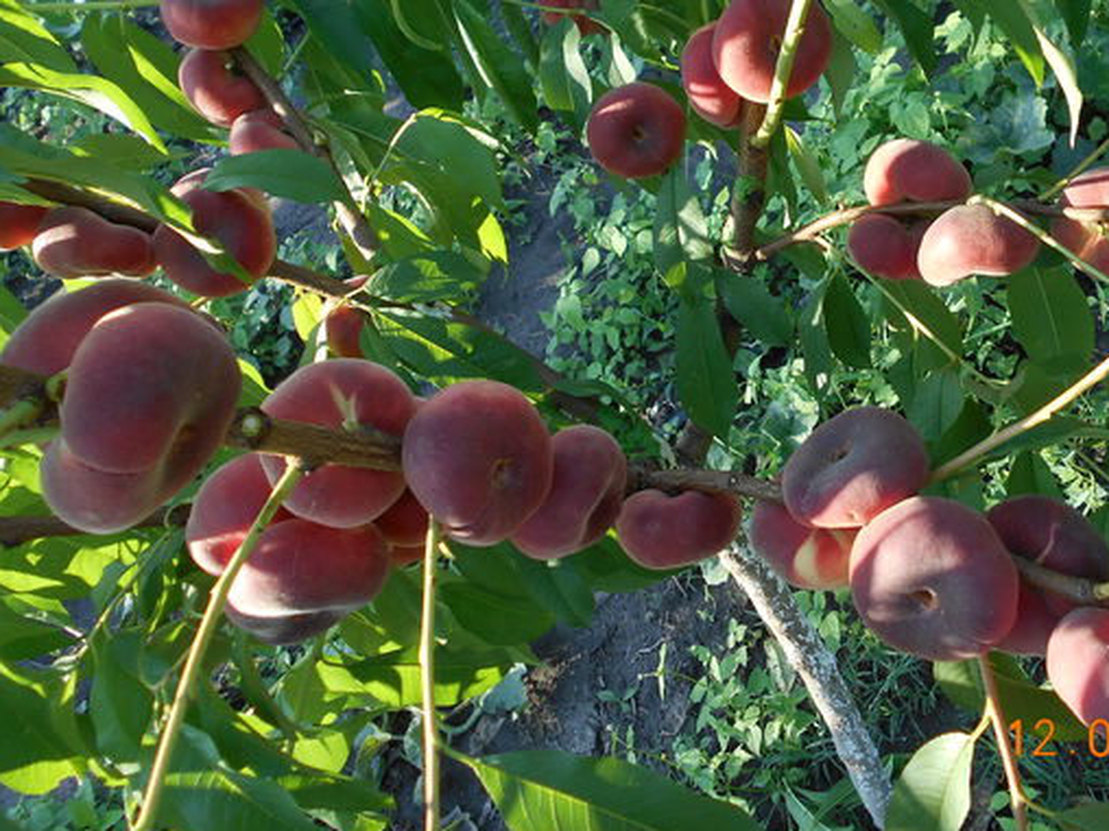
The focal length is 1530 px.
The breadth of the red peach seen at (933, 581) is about 59 millimeters.
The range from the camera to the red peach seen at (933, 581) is 572 millimeters.
